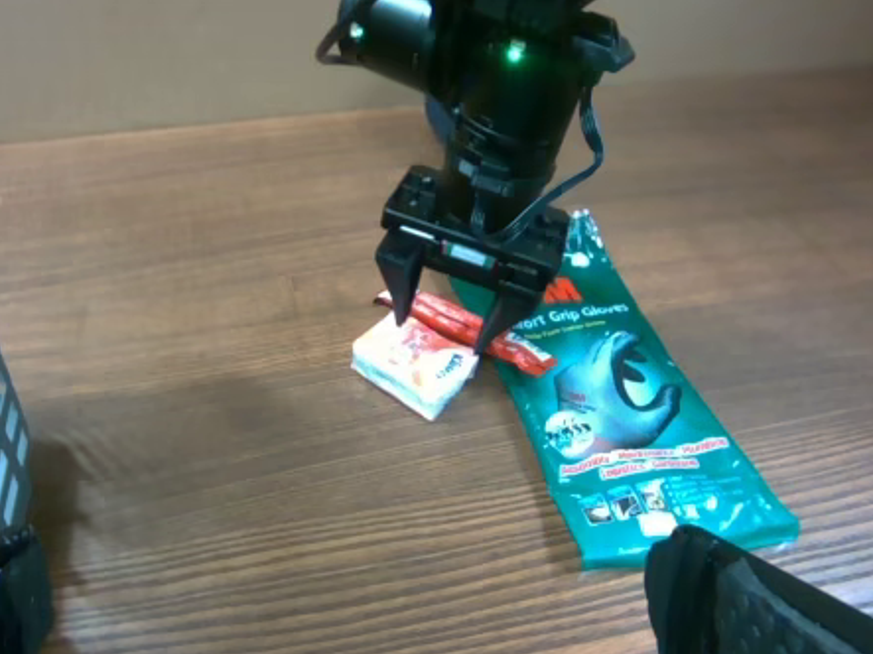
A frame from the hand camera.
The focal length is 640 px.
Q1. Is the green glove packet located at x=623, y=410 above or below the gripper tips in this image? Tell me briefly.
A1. In the image, the green glove packet located at x=623, y=410 is above the gripper tips.

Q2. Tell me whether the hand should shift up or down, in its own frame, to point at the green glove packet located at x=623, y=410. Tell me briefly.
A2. Shift down.

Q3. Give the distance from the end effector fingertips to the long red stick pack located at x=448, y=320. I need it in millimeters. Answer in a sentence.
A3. The straight-line distance between the gripper tips and the long red stick pack located at x=448, y=320 is 386 mm.

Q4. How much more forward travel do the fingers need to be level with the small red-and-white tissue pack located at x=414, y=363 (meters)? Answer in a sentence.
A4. Ignoring sideways offset, the small red-and-white tissue pack located at x=414, y=363 is ahead of the fingertips along the gripper's pointing direction by 0.311 m.

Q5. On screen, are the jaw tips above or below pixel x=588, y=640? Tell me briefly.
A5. The jaw tips appear above pixel x=588, y=640 in the photo.

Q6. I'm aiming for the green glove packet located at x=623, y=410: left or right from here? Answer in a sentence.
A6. The green glove packet located at x=623, y=410 is positioned to the gripper's right.

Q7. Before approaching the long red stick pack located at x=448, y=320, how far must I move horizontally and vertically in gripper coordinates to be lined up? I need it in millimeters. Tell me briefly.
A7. Move the gripper 65 mm right and 127 mm down.

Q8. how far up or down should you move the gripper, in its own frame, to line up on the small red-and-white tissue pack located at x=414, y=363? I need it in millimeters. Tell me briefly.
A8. Move the gripper 138 mm down.

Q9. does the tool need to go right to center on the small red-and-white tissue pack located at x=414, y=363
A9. Yes

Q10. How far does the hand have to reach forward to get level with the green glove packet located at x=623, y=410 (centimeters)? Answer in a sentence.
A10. The fingertips would draw level with the green glove packet located at x=623, y=410 after a forward move of 28.6 cm.

